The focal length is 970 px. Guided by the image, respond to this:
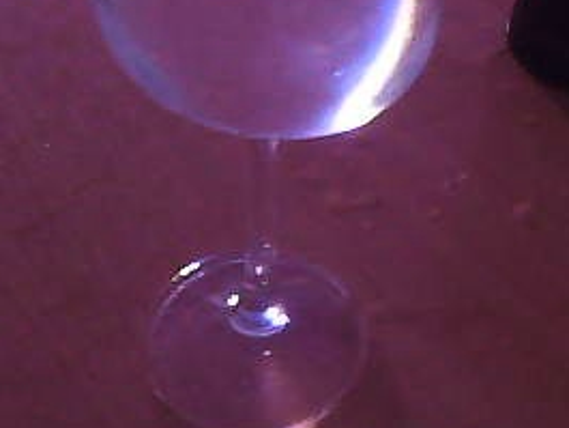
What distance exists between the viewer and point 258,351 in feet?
1.11

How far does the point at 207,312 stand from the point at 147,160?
0.08m

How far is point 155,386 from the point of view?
1.081ft

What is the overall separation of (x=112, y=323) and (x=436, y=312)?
0.11 meters

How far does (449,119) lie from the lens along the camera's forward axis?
1.371ft

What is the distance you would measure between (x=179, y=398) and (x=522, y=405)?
11.3 centimetres

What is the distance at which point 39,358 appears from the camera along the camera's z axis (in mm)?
337

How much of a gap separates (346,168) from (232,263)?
65mm

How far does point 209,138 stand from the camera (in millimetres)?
404

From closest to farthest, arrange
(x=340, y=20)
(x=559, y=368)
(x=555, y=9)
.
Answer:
(x=340, y=20) < (x=559, y=368) < (x=555, y=9)

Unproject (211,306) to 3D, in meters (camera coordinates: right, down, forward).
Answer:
(-0.025, 0.032, 0.349)

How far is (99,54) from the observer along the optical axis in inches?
17.17

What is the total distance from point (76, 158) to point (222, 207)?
0.06m

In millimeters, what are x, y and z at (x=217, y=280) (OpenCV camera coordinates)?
(-23, 24, 357)

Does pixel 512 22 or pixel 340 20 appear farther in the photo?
pixel 512 22

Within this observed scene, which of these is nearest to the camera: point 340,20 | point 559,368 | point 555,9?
point 340,20

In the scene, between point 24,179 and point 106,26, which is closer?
point 106,26

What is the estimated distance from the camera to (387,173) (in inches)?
15.59

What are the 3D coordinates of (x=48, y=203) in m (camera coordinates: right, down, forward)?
(-0.085, -0.004, 0.381)

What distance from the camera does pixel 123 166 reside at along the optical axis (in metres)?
0.39

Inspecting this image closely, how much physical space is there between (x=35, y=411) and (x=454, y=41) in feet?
0.81

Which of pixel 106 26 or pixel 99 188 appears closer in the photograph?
pixel 106 26

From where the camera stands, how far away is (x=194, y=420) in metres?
0.32
